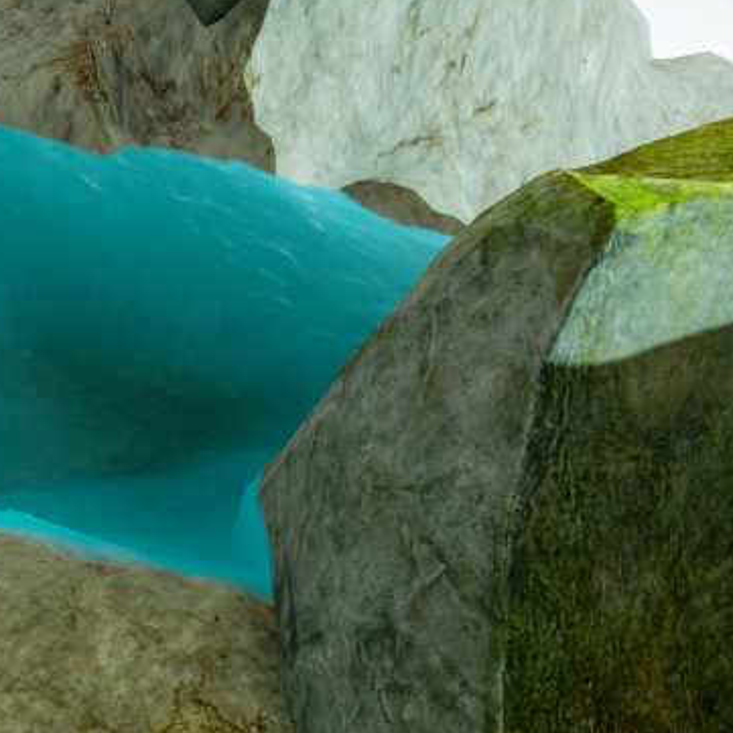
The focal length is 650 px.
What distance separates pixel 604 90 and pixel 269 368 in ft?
65.0

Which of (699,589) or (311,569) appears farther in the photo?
(311,569)

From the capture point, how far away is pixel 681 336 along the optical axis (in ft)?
15.1

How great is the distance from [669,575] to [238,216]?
49.8 ft

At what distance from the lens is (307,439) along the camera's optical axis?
6.68 m

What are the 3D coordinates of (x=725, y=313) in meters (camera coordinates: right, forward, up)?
(2.27, 4.65, 0.34)

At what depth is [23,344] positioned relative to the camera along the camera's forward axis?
1486cm

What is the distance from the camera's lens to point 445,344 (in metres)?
5.24

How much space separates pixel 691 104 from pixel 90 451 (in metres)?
35.1

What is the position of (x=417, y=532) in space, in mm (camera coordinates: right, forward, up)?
(347, 5083, -1271)

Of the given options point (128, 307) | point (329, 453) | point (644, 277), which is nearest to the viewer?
point (644, 277)

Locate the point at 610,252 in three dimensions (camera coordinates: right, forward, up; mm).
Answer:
(1501, 4439, 723)

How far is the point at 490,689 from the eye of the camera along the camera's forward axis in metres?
4.42

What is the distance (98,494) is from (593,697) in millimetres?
9321

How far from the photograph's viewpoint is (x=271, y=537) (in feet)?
25.0

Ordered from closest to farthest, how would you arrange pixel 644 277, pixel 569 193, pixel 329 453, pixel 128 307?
pixel 644 277 < pixel 569 193 < pixel 329 453 < pixel 128 307

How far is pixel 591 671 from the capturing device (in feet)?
14.7

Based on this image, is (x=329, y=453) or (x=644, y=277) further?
(x=329, y=453)

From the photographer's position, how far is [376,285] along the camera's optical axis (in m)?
18.9

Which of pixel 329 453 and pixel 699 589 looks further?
pixel 329 453

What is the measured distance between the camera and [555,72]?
2441 cm

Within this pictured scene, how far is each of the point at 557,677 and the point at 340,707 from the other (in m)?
1.77

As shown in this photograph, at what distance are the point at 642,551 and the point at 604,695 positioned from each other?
0.95 metres
